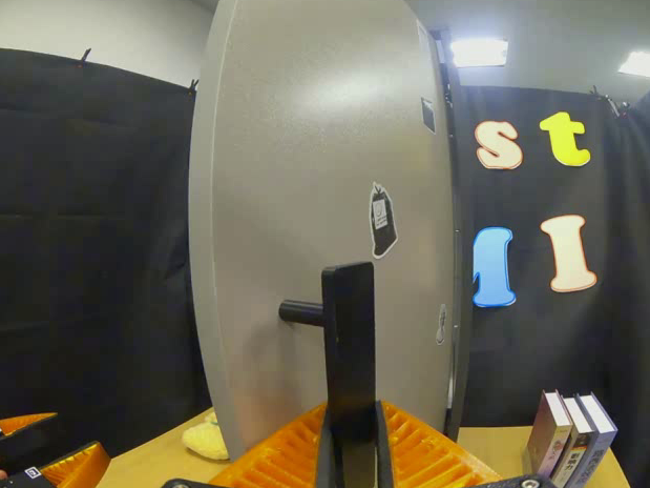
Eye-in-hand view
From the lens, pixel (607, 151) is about 29 centimeters away.
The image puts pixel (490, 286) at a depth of 33 centimeters.
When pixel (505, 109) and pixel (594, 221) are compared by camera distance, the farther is pixel (505, 109).
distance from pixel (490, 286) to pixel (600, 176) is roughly 21 centimeters
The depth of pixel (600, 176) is 30 centimeters.
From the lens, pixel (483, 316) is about 32 centimeters away.
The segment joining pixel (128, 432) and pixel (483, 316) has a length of 53 centimeters.
